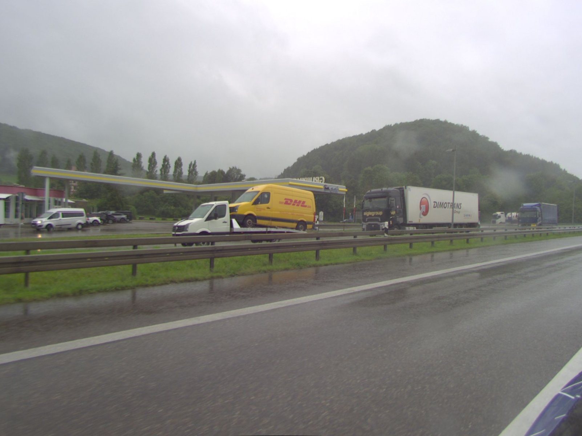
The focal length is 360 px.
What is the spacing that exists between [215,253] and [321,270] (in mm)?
2911

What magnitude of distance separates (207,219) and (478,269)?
38.2ft

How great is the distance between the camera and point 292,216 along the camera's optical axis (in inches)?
815

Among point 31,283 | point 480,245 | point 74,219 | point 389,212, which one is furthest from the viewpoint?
point 74,219

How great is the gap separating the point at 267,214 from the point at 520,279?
42.0ft

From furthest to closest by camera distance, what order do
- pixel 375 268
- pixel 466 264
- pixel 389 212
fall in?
1. pixel 389 212
2. pixel 466 264
3. pixel 375 268

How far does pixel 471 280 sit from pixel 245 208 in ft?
40.1

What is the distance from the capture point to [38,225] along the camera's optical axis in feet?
117

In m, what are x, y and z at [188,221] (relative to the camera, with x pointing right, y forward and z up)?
(-4.88, 16.94, -0.16)

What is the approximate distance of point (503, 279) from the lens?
29.1 feet

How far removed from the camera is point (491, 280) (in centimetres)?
862

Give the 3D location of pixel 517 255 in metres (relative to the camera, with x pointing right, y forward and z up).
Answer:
(8.97, 14.64, -1.43)

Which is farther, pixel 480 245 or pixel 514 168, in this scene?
pixel 480 245

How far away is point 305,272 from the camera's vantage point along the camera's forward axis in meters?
9.54

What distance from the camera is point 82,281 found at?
23.4 ft

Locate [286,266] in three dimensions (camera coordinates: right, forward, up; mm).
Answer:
(-133, 10176, -1327)

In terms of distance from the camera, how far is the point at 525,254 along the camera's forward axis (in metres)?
14.9

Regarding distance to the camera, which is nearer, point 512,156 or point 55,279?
point 512,156

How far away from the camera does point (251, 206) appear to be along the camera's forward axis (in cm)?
1893

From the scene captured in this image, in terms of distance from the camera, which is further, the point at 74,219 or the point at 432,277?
the point at 74,219

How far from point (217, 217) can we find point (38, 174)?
40419 mm

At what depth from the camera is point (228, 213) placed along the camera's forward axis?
1803 cm

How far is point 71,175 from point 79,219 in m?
11.6
